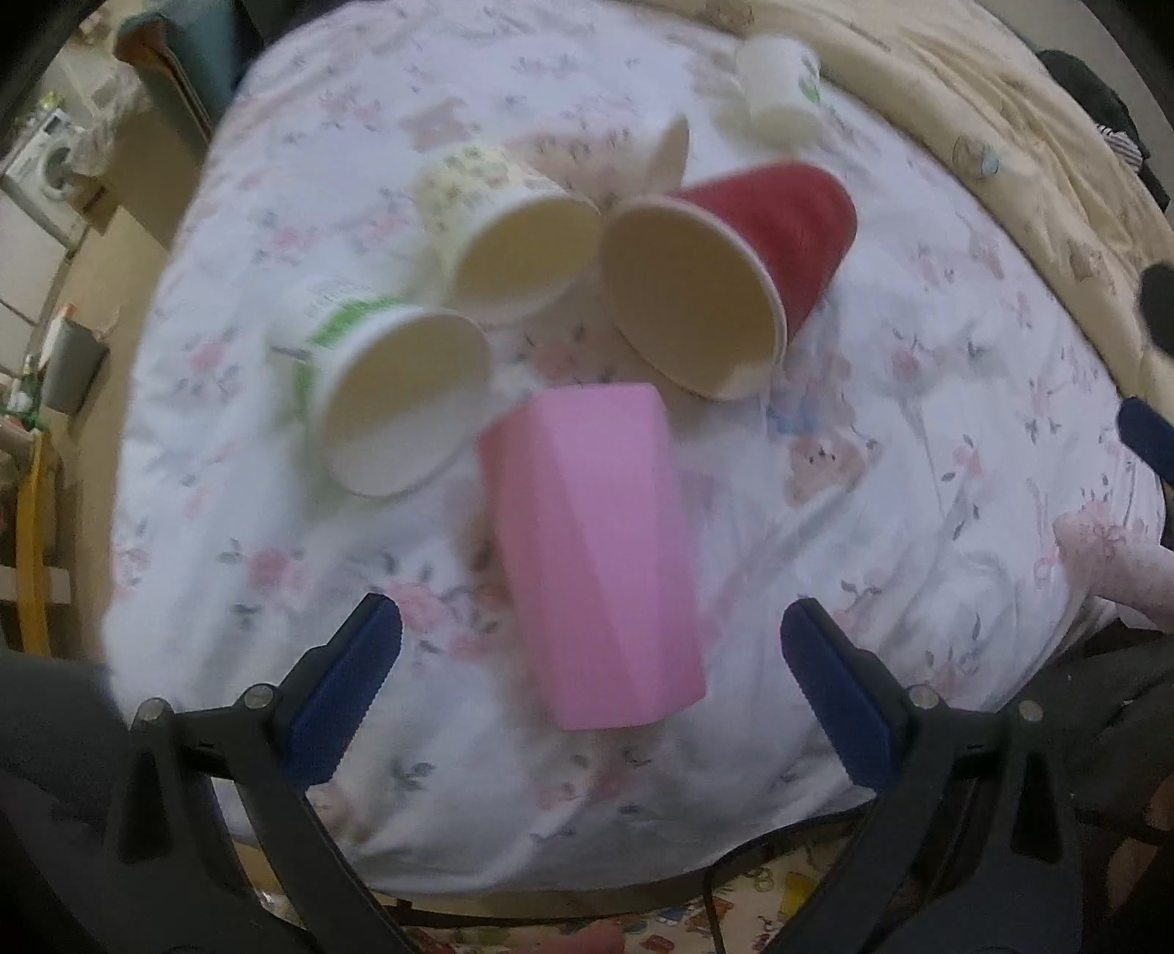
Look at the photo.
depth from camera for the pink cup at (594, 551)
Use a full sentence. In this image, the depth of the pink cup at (594, 551) is roughly 4.6 inches.
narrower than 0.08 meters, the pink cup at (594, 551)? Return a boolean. true
